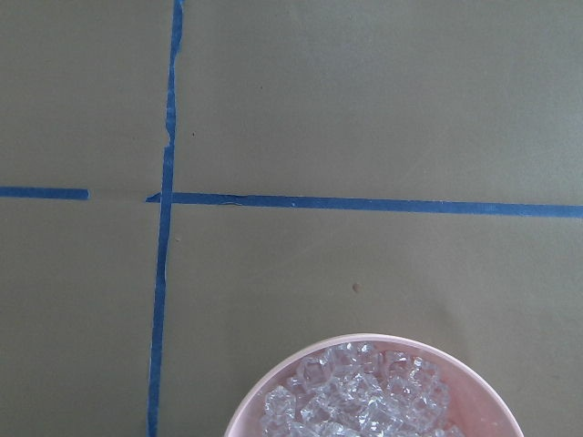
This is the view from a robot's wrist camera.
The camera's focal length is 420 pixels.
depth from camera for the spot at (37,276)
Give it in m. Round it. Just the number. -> 0.38
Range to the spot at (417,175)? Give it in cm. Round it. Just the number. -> 37
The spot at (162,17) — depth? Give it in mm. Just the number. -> 383
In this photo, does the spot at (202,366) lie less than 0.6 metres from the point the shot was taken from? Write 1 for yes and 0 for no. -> 1
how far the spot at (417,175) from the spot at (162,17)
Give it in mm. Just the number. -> 270
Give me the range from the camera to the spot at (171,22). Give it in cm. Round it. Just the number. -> 38
